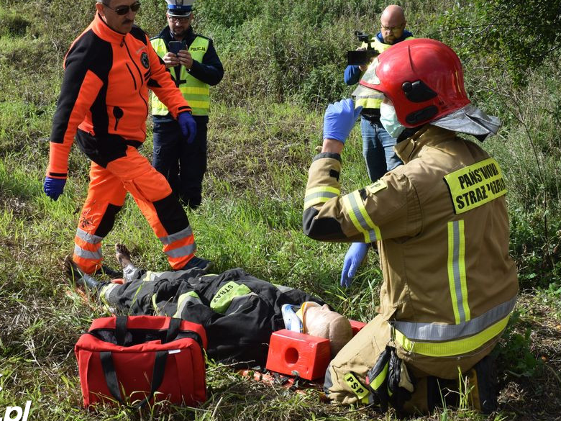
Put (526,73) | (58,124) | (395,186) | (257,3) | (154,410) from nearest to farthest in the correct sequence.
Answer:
(395,186), (154,410), (58,124), (526,73), (257,3)

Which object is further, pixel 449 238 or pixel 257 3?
pixel 257 3

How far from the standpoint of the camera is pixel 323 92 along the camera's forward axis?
910 cm

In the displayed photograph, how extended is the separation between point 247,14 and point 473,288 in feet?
31.2

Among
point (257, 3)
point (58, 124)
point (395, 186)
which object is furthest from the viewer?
point (257, 3)

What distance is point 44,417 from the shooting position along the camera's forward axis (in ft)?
10.3

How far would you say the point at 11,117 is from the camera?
8149 millimetres

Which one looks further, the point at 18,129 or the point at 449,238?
the point at 18,129

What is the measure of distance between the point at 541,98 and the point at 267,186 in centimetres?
294

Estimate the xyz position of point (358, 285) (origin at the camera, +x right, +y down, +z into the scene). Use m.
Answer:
(0.52, 0.50, 4.47)

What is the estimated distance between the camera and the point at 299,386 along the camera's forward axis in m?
3.44

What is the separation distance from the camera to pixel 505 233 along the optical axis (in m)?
2.91

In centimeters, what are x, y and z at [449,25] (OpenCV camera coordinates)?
(133, -146, 522)

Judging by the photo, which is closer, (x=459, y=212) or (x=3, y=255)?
(x=459, y=212)

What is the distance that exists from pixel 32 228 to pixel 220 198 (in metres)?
1.74

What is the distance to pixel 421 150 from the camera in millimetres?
2847

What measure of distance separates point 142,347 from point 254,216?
8.40 ft

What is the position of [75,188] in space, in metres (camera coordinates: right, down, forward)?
(-2.05, -0.22, 6.49)

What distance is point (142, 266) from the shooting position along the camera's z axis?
488 centimetres

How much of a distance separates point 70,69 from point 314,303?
2.16m

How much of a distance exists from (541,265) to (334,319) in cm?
184

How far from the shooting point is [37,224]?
221 inches

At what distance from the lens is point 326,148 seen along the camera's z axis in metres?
3.06
